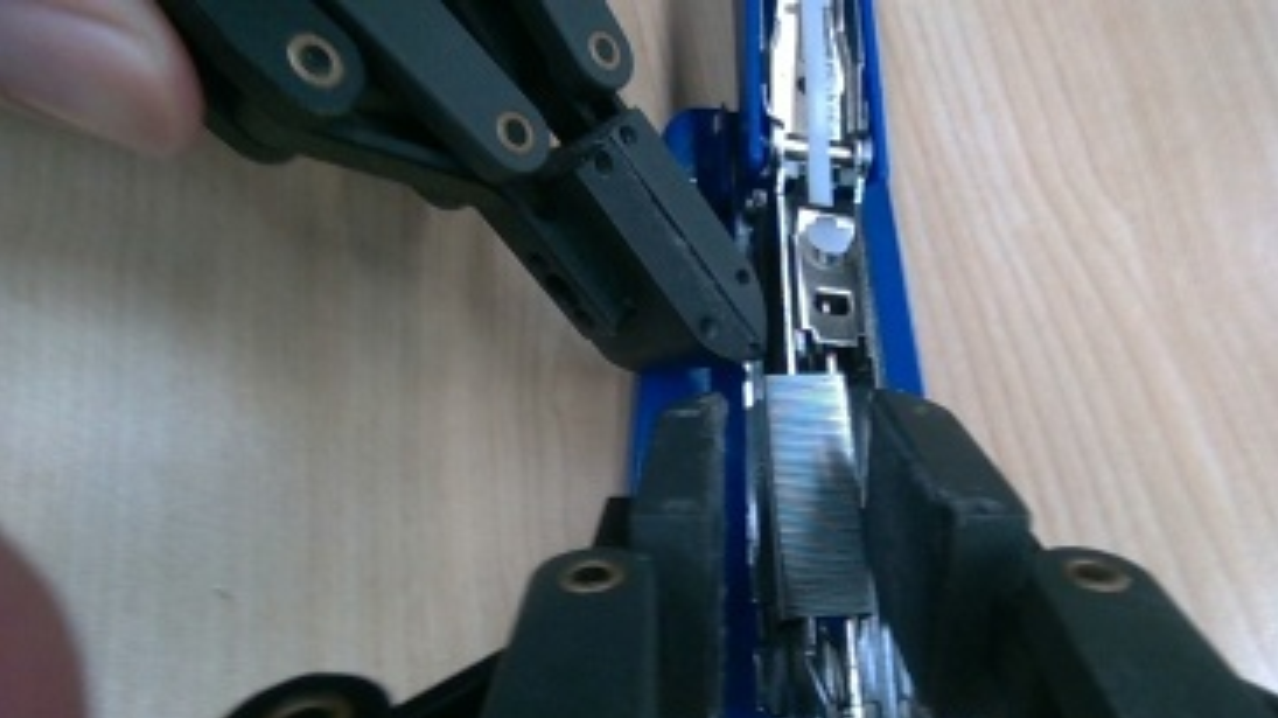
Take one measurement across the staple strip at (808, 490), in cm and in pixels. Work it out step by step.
True size ≈ 3.1 cm
Edge pixels: (793, 376), (825, 616)
Size in the image = √((825 - 793)² + (616 - 376)²) = 242 px
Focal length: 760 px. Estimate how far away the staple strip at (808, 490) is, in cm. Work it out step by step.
Depth = focal length × true size / size in the image = 760 × 3.1 / 242 = 9.7 cm
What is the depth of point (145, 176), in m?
0.134
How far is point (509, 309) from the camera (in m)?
0.141
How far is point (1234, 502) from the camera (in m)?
0.166
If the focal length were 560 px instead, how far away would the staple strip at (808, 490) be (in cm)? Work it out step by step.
Depth = focal length × true size / size in the image = 560 × 3.1 / 242 = 7.2 cm
